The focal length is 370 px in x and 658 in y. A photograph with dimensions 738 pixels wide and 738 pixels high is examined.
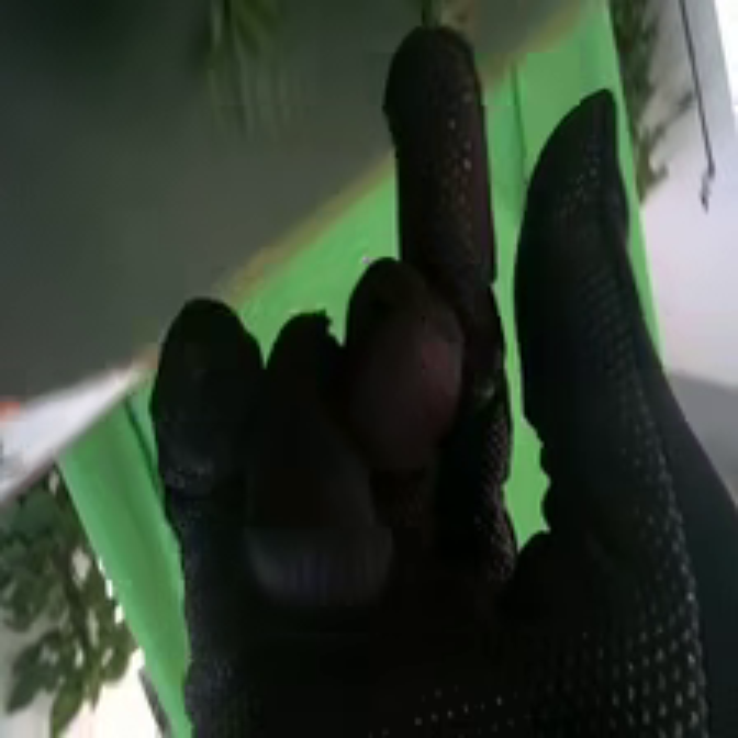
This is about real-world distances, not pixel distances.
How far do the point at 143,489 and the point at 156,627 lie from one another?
27.1cm

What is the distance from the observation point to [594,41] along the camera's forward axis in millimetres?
1175

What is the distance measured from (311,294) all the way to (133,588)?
824mm

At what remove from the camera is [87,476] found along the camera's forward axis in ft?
4.029

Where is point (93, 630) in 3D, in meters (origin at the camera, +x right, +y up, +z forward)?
(-1.928, -1.031, 2.552)

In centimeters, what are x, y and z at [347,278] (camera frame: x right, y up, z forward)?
(-8.3, 16.4, 123.6)

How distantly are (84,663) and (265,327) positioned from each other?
2.401 metres

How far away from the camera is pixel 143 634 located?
1255mm

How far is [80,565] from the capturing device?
2514 mm

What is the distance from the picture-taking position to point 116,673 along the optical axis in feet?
8.588

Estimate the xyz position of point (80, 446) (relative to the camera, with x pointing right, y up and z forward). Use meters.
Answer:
(-0.969, -0.150, 1.225)

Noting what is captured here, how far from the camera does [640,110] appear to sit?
2.391 m

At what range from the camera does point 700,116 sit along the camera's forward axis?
7.353 feet

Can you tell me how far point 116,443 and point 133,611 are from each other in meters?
0.325

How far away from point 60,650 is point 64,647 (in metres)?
0.020

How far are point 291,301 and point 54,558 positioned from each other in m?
2.354

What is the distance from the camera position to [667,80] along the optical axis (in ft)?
7.626

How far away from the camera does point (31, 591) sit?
240.0 centimetres
